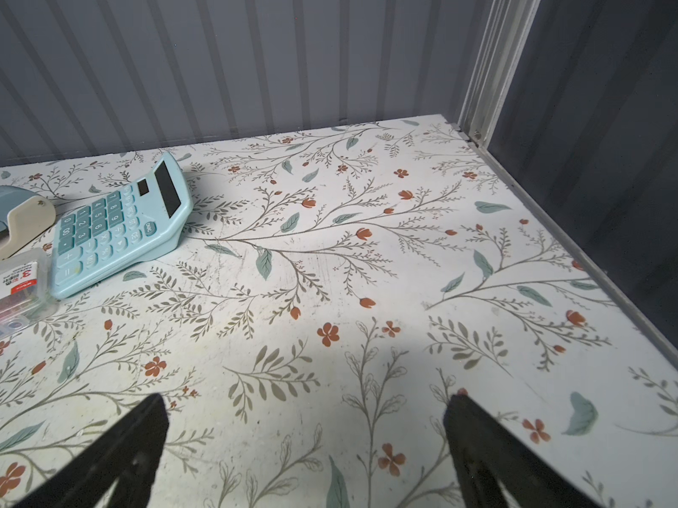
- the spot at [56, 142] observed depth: 15 inches
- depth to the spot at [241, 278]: 10 inches
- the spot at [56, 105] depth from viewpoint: 14 inches
